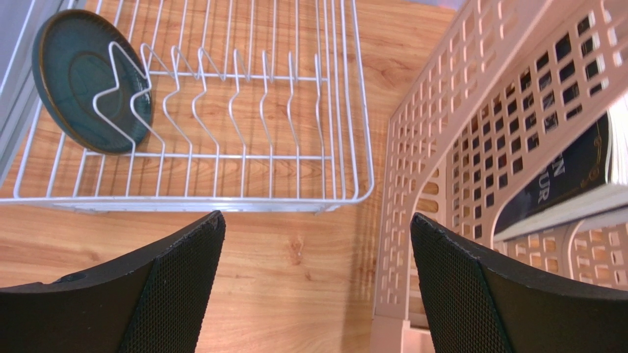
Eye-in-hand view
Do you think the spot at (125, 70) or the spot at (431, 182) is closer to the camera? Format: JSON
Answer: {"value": "spot at (125, 70)"}
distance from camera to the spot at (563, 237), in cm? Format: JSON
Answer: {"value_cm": 31.1}
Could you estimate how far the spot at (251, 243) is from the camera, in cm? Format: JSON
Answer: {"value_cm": 35.5}
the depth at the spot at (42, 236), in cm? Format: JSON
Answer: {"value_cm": 32.9}
